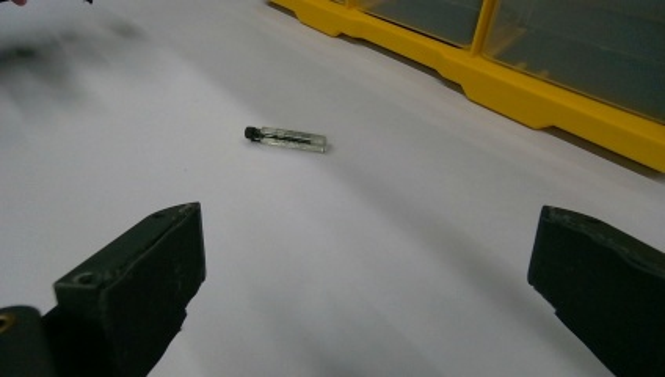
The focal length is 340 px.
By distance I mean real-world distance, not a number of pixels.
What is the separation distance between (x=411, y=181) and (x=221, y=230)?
10.6 centimetres

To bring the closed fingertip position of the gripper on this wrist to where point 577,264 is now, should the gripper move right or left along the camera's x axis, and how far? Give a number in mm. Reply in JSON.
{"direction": "right", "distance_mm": 46}

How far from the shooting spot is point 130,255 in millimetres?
63

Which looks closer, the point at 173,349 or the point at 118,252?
the point at 118,252

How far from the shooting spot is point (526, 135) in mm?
210

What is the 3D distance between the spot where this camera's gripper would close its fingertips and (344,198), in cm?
7.3

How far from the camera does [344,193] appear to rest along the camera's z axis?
18.8 cm

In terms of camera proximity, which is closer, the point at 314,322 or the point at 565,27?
the point at 314,322

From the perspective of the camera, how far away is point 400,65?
273 mm

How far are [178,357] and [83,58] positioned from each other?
0.306m

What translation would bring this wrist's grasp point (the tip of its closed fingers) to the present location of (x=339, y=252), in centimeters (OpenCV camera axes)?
(-0.5, 2.4, 5.1)

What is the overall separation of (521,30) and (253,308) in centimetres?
21.4

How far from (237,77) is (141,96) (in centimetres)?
7.5

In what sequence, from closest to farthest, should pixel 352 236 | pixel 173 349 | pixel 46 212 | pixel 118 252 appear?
pixel 118 252, pixel 173 349, pixel 352 236, pixel 46 212

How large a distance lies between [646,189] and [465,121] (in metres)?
0.100

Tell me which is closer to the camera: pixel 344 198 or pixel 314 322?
pixel 314 322

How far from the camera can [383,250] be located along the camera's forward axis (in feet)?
0.534

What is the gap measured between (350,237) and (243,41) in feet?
0.776

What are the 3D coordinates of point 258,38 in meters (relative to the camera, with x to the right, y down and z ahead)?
(-0.069, -0.140, 0.318)

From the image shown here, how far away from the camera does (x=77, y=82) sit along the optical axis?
11.20 inches

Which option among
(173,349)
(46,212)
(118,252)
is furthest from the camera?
(46,212)

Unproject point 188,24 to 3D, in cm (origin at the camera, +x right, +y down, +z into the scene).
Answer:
(-14.8, -16.9, 34.9)

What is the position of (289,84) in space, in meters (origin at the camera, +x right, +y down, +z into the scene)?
(-0.033, -0.081, 0.264)

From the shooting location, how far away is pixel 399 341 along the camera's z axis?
135 millimetres

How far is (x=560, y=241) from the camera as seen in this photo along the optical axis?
0.079 meters

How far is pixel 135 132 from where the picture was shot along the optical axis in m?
0.234

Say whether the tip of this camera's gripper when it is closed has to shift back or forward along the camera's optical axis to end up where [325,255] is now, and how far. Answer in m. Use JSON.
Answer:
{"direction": "forward", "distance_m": 0.050}
